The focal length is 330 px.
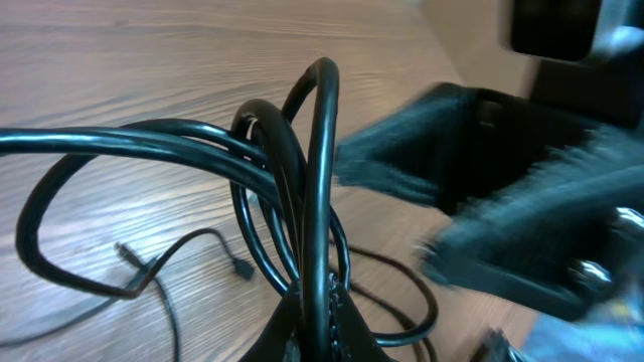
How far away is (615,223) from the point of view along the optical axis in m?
0.104

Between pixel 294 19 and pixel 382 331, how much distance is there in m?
0.515

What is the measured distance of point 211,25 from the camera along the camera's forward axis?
465 millimetres

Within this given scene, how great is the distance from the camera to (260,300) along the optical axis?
1.145 ft

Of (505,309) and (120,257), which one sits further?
(505,309)

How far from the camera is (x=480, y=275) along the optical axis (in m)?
0.101

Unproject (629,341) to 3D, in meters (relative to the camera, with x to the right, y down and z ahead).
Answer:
(0.706, 0.369, 0.748)

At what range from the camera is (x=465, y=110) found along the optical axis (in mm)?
162

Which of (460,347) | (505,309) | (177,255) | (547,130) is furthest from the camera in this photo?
(505,309)

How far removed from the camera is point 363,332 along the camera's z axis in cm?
6.5

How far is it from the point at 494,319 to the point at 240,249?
0.442 meters

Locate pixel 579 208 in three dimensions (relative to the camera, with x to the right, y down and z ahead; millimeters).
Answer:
(78, 8, 99)

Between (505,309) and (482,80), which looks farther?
(482,80)

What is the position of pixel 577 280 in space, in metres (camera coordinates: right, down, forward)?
(0.087, 0.034, 0.110)

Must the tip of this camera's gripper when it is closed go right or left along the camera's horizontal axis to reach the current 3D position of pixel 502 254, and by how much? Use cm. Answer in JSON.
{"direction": "right", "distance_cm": 5.8}

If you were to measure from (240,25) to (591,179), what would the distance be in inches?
20.04

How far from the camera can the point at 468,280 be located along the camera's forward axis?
10.1 centimetres

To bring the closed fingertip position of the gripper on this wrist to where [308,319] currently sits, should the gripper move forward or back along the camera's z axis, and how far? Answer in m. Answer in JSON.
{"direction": "back", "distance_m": 0.028}

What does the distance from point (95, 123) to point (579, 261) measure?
1.306ft

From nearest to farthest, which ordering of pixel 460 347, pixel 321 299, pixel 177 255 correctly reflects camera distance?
pixel 321 299
pixel 177 255
pixel 460 347

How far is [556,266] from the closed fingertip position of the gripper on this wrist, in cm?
8.3

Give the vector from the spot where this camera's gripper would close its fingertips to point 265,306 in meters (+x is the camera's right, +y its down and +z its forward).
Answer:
(-0.061, 0.100, 0.254)

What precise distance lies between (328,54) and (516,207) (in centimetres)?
54.2

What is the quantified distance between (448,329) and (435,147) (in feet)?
1.345

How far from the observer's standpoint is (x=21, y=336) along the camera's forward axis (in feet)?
0.803

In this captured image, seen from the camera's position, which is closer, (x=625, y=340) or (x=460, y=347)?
(x=460, y=347)

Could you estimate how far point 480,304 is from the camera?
0.534 meters
